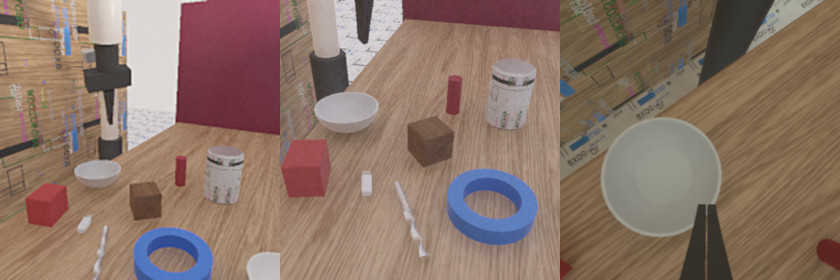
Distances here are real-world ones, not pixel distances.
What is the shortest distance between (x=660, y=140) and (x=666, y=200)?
0.064 m

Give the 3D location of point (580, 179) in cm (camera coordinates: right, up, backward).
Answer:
(-12.3, -4.0, -27.6)

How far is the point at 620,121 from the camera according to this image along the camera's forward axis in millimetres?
1060

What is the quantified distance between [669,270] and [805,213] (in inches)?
6.33

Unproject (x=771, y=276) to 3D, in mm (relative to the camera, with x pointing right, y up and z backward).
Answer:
(78, -148, -278)

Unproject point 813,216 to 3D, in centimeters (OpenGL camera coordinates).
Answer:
(13.0, -8.8, -29.1)

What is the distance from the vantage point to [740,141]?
29.6 cm

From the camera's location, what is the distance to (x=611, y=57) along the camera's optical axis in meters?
0.707

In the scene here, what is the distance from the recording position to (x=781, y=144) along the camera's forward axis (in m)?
0.300

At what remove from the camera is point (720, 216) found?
28.2 centimetres

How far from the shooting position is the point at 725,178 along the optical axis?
28.9 centimetres

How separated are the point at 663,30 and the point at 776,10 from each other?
2.301 feet

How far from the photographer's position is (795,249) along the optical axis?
0.284 metres

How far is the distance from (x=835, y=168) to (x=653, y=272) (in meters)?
0.234

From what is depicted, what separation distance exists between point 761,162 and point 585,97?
0.679 meters

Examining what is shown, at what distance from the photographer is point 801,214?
29.0 cm

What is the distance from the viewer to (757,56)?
0.313 m
